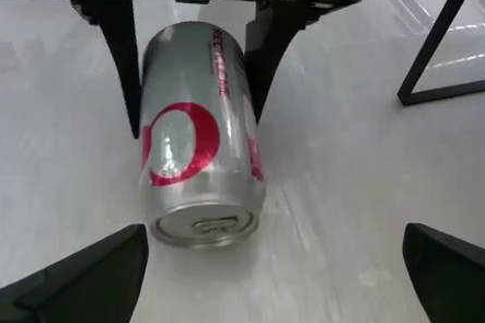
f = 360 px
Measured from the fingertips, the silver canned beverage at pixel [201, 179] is 0.053 m away.
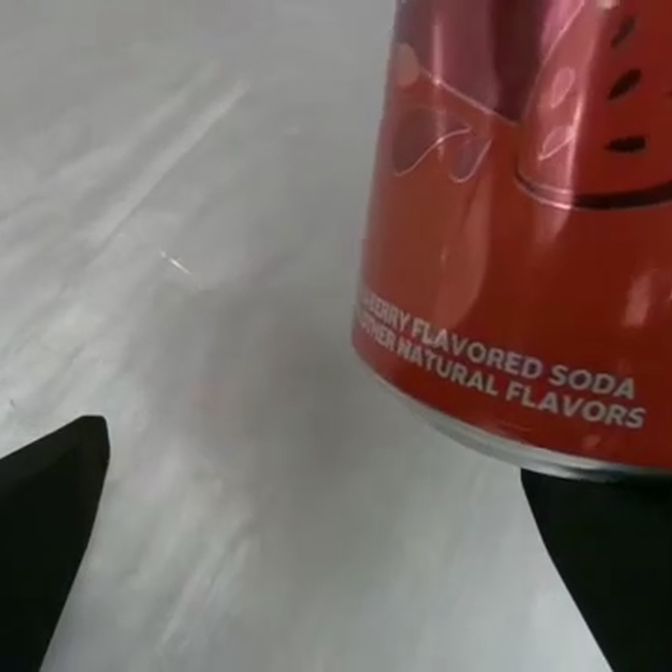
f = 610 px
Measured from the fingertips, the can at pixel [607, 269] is 0.058 m away.
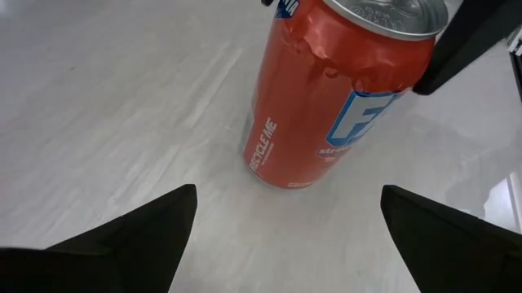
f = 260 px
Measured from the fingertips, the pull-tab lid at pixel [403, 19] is 0.077 m away.
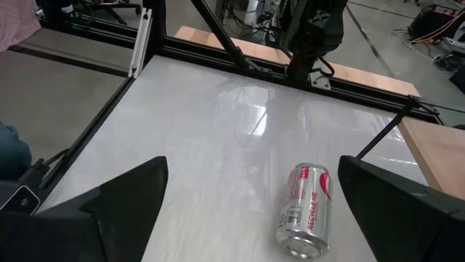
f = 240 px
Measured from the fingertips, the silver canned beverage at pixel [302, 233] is 0.210 m away.
